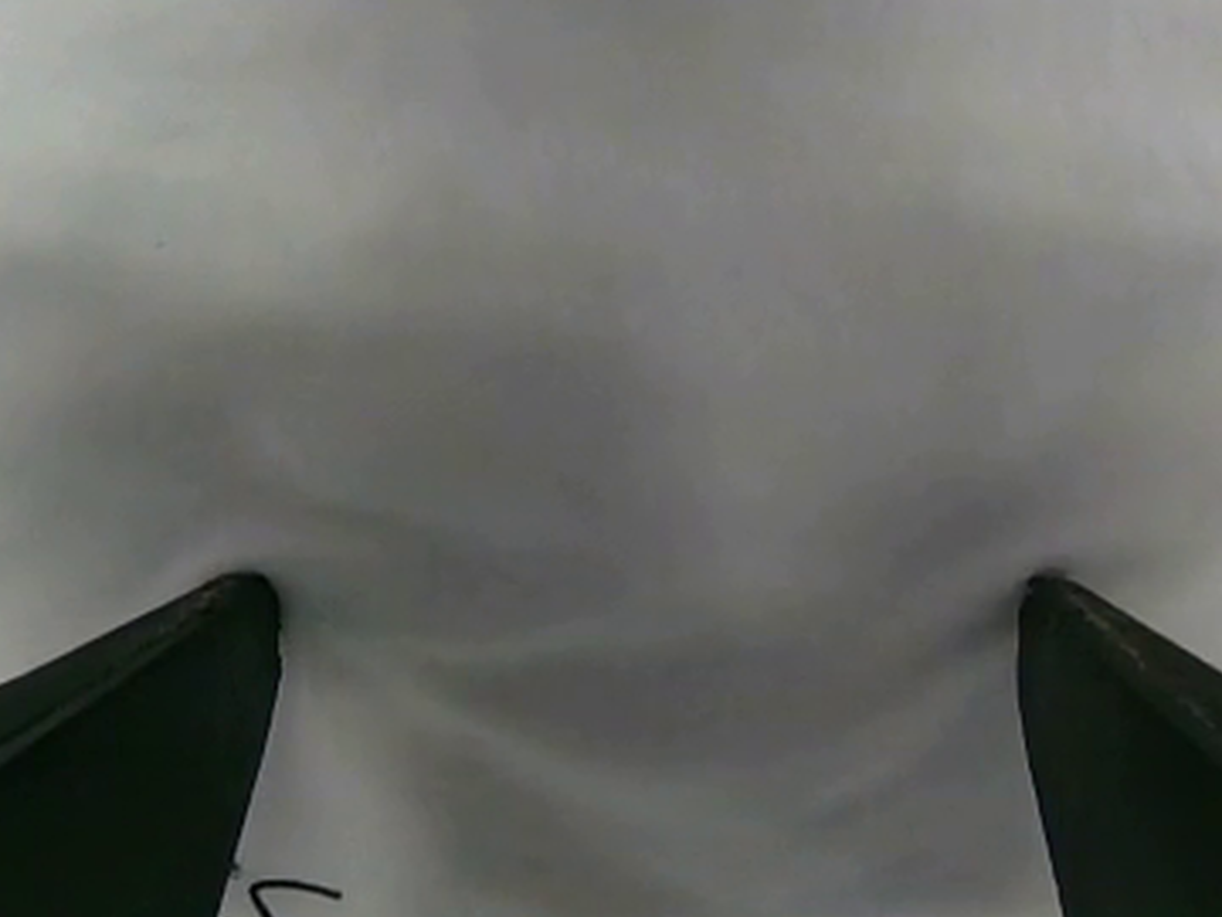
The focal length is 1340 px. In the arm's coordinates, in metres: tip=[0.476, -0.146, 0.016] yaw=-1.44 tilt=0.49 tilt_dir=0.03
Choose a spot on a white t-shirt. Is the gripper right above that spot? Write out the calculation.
White t-shirt: pixel (633, 157)
Spot straight below the gripper: (639, 607)
Gap right in the picture ~ 0.000 m
Gap up in the picture ~ 0.049 m
Picture right, in the arm's axes = (cos(yaw), sin(yaw)) = (cos(-1.44), sin(-1.44)) = (0.130, -0.991)
Picture up, in the arm's axes = (-sin(yaw), cos(yaw)) = (0.991, 0.130)
Move = gap right * picture right + gap up * picture up = 0.000 * (0.130, -0.991) + 0.049 * (0.991, 0.130) = (0.049, 0.006) m
Target = tip + move = (0.476, -0.146) + (0.049, 0.006) = (0.525, -0.140) m
Length of the move = sqrt(0.049**2 + 0.006**2) = 0.049 m
Lined up (within 0.02 m)? 0.049 >= 0.02, so no
